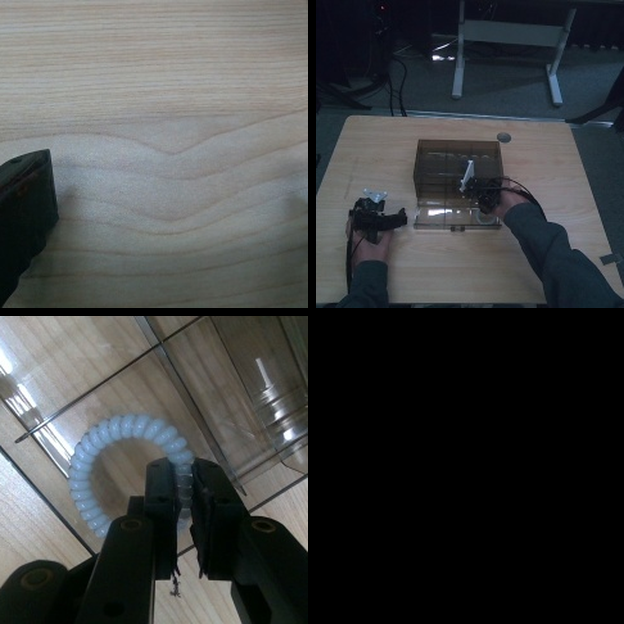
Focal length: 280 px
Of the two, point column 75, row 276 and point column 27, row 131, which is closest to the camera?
point column 75, row 276
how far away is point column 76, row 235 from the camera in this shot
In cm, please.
12
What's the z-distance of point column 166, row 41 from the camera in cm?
17
